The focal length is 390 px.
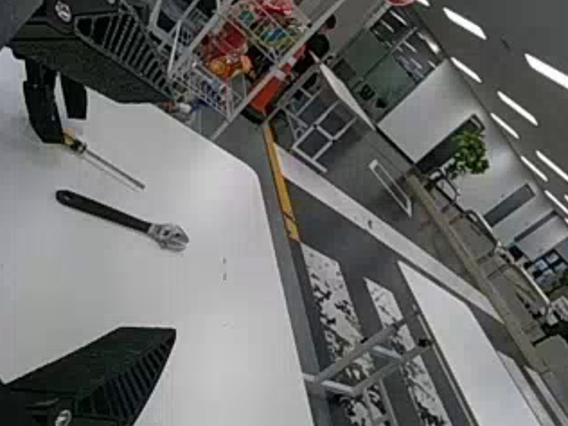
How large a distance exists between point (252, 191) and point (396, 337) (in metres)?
2.19

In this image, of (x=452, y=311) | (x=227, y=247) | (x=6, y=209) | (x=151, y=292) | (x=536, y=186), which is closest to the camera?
(x=6, y=209)

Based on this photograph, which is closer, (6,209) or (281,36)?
(6,209)

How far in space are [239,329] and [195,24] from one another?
173.1 centimetres

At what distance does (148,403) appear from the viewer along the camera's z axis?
0.43m

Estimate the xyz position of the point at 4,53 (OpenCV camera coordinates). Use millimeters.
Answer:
(-443, -256, 661)

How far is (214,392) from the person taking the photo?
0.50 metres

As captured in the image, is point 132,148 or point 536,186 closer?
point 132,148

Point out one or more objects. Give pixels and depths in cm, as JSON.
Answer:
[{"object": "leafy plant", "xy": [470, 153], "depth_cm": 684.1}]

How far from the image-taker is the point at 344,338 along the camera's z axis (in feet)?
7.39

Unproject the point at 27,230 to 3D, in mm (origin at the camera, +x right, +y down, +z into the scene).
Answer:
(-294, 21, 476)

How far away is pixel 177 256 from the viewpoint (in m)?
0.62

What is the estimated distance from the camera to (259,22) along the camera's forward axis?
1.28m

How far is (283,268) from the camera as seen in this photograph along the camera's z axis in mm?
2307

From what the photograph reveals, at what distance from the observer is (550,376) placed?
5.13 metres

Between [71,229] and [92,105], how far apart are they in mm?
311

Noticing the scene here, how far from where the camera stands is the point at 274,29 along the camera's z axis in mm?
1295

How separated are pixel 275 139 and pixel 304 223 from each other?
4.038 feet
